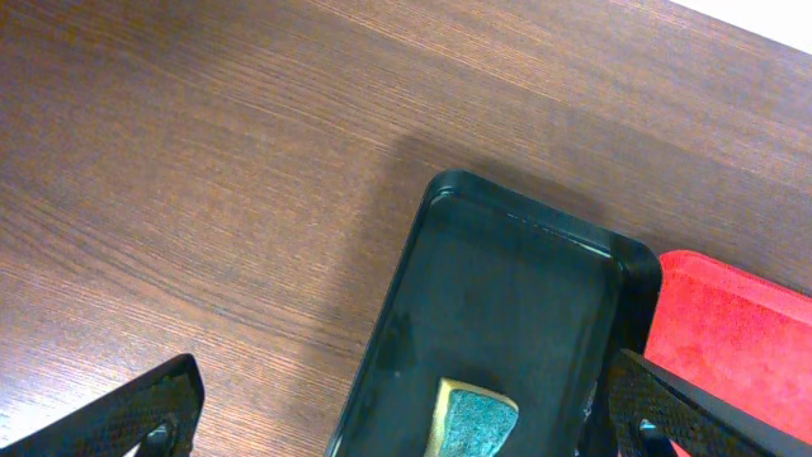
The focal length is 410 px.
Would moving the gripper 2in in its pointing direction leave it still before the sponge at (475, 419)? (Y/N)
Y.
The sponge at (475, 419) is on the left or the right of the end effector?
right
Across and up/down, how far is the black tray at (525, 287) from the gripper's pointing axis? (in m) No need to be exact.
0.10 to the right and 0.12 down
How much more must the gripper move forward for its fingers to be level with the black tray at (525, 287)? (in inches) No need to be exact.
8
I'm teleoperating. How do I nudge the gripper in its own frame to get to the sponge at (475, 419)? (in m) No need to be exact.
0.05 to the right, 0.17 down and 0.13 forward
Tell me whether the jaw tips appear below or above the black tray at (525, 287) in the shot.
Below.
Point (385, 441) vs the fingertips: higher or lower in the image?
Lower.
